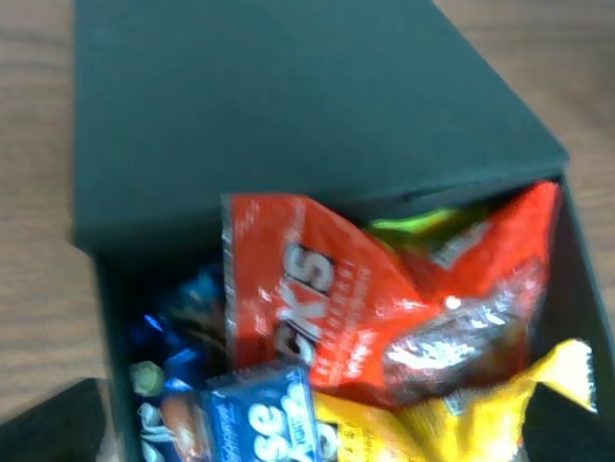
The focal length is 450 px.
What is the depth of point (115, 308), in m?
0.152
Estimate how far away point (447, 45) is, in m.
0.233
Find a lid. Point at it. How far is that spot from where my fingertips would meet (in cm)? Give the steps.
Where the fingertips would meet: at (306, 403), depth ~ 9.5 cm
Lid: at (330, 100), depth ~ 19.6 cm
Ahead = object depth - fingertip depth = 19.6 - 9.5 = 10.1 cm
Right of the fingertips ~ 0.9 cm
Down from the fingertips ~ -9.8 cm
Total distance = sqrt(ahead**2 + right**2 + down**2) = sqrt(10.1**2 + 0.9**2 + (-9.8)**2) = 14.1 cm
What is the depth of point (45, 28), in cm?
23.2
